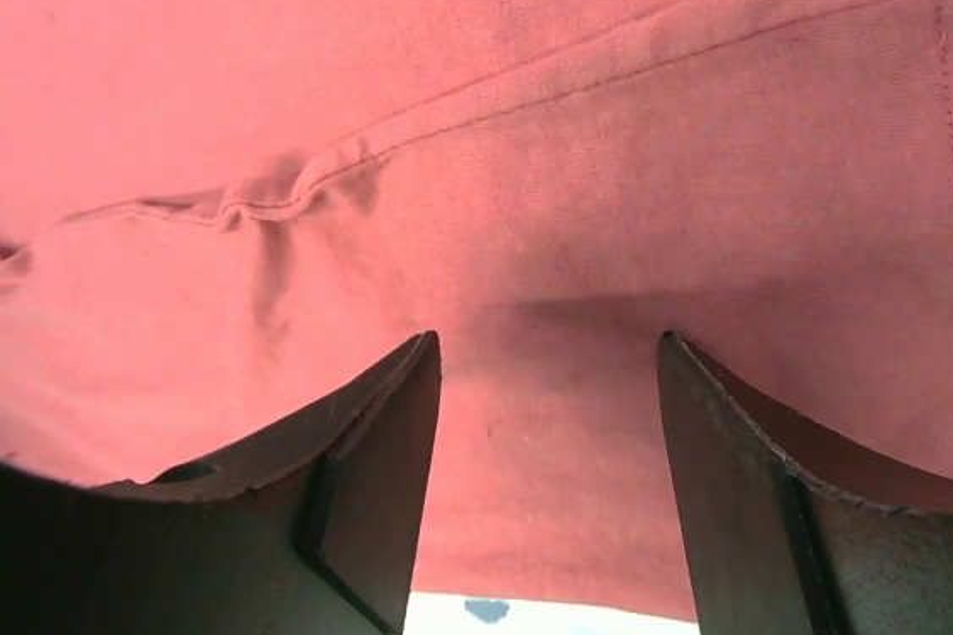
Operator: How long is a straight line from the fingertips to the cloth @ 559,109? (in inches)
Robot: roughly 2.1 inches
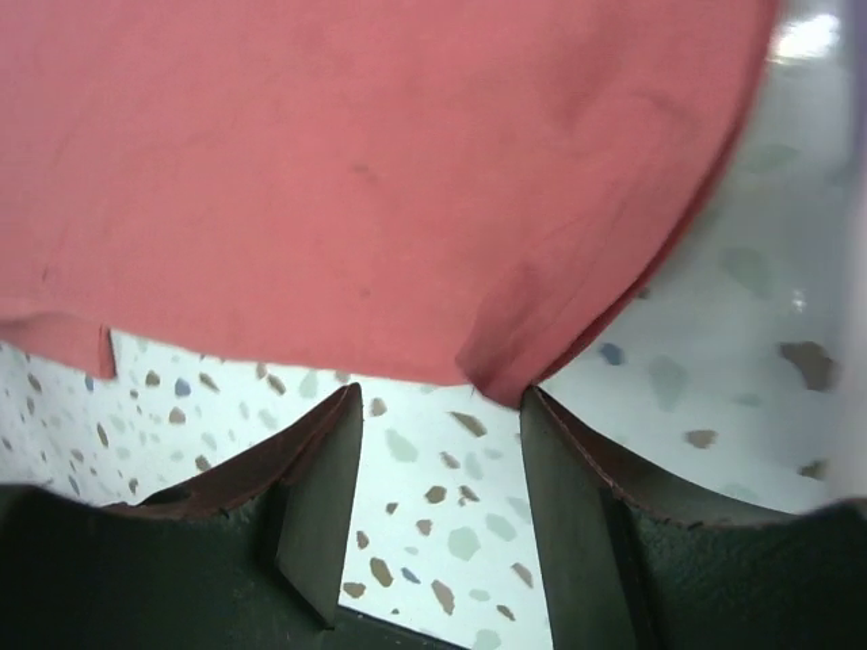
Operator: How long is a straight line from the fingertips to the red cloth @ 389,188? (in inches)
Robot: roughly 4.3 inches
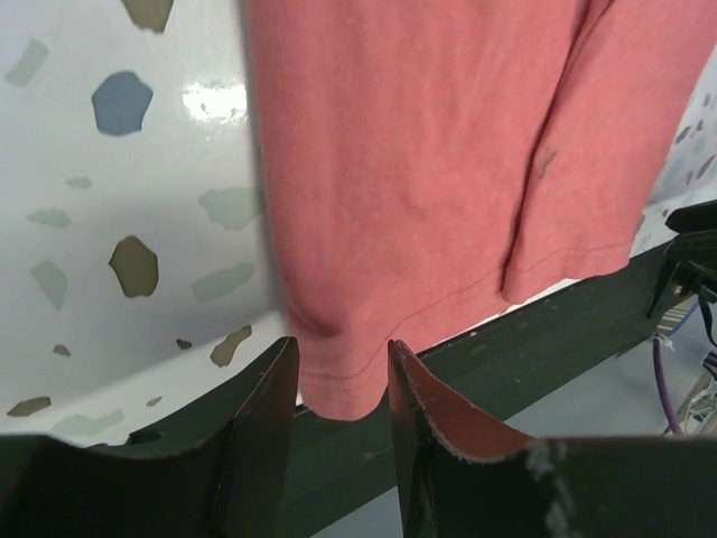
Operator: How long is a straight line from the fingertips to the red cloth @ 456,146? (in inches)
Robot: roughly 3.3 inches
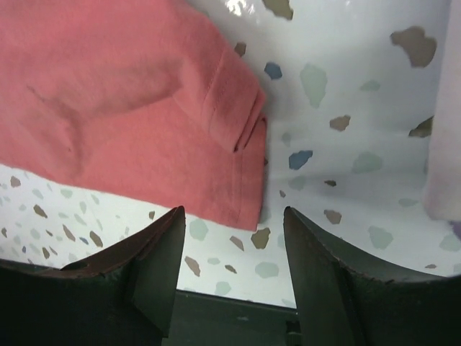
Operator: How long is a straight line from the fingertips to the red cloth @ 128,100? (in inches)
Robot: roughly 3.7 inches
